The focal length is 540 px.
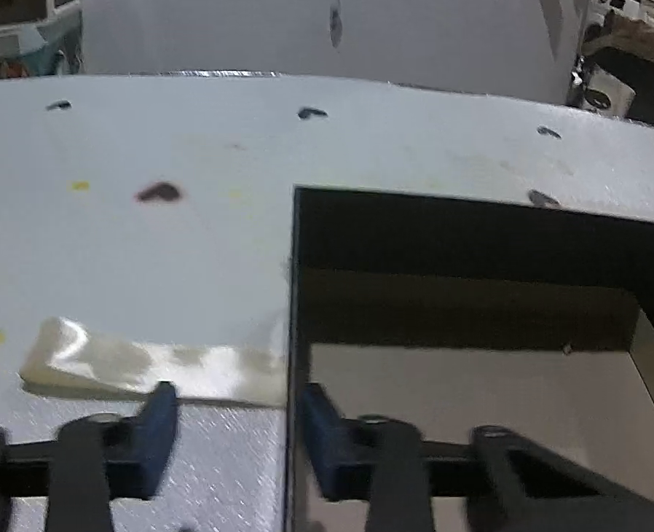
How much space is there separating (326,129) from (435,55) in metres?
0.778

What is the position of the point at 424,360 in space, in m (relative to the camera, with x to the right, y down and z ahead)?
(0.047, 0.044, 0.251)

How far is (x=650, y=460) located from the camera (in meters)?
0.213

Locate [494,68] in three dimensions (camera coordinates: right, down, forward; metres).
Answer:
(0.395, -0.443, 1.147)

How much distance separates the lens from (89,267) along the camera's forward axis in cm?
28.3

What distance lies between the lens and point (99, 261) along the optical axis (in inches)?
11.33

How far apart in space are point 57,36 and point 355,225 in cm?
93.6

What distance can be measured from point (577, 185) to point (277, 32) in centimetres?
82.8

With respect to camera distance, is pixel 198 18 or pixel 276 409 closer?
pixel 276 409

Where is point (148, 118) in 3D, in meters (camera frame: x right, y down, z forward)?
(-0.160, -0.136, 0.465)

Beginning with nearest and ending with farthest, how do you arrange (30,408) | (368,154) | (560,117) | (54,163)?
(30,408), (54,163), (368,154), (560,117)

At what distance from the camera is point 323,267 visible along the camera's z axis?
0.861 feet

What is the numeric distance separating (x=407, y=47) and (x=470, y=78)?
0.538ft

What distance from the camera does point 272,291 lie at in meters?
0.286

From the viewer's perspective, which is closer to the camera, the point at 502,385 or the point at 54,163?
the point at 502,385

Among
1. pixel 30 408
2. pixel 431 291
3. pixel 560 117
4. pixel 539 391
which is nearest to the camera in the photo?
pixel 30 408

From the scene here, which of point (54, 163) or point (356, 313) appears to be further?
point (54, 163)

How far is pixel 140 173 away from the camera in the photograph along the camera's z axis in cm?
37.9

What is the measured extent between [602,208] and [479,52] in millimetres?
835

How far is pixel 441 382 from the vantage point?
0.241 meters

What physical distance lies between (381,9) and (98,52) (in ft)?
2.052

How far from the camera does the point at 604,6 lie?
2421 mm

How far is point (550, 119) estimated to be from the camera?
0.578 metres
